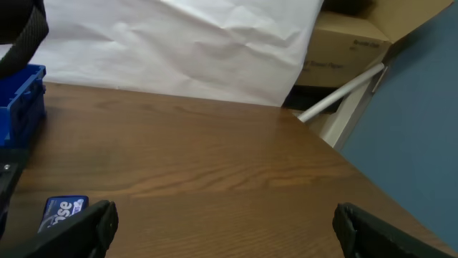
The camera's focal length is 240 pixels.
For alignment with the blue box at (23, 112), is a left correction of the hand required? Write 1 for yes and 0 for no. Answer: 1
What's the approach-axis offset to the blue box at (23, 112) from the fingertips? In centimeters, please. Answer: The blue box at (23, 112): 20.6 cm.
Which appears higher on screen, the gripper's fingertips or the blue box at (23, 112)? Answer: In the camera image, the blue box at (23, 112) appears higher than the gripper's fingertips.
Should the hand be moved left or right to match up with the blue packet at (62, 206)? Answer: Going by the photo, left.
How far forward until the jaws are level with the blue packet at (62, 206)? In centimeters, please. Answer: 10.2 cm from the fingertips.
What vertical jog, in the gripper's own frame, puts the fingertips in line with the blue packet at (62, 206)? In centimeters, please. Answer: Go 11.3 cm down.
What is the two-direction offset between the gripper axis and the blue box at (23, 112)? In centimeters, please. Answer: It's 27.6 cm left and 5.1 cm down.
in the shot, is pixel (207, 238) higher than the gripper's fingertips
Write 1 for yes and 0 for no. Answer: 0.
